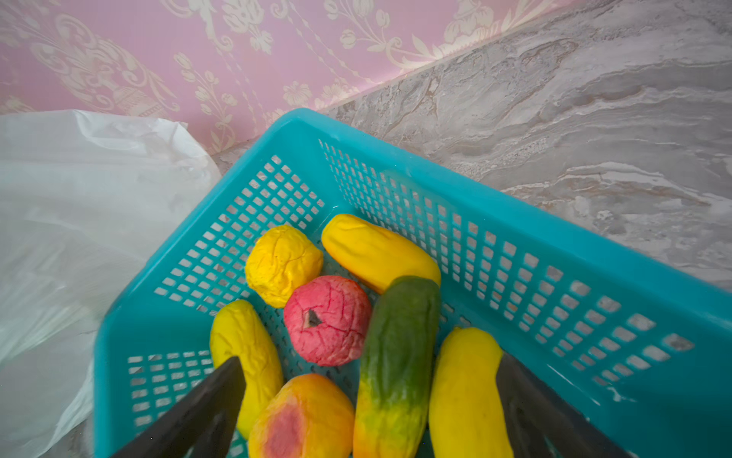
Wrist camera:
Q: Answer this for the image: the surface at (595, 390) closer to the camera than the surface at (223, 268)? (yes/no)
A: Yes
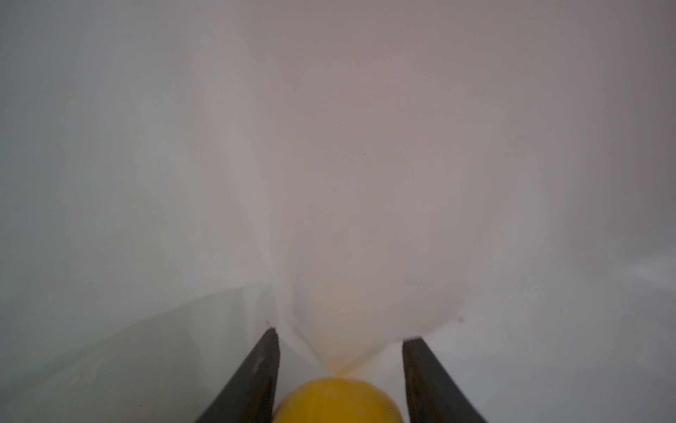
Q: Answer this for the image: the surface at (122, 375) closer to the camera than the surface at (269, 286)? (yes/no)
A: Yes
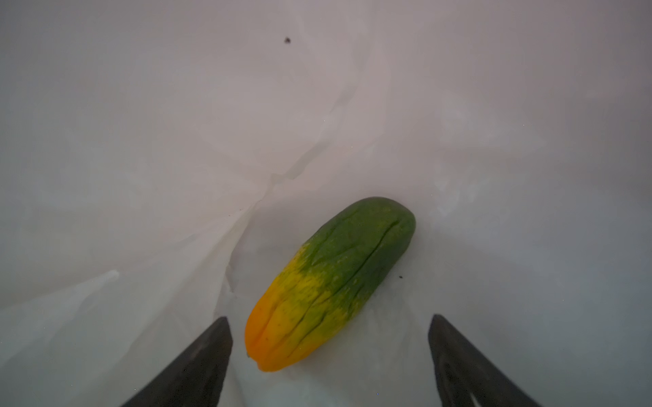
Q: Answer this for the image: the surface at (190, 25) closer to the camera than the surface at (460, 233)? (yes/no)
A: No
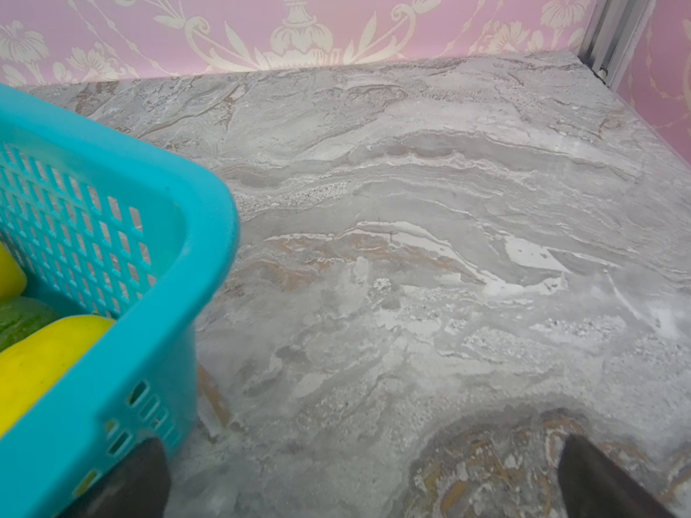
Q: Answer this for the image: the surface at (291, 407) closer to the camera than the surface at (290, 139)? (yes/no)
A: Yes
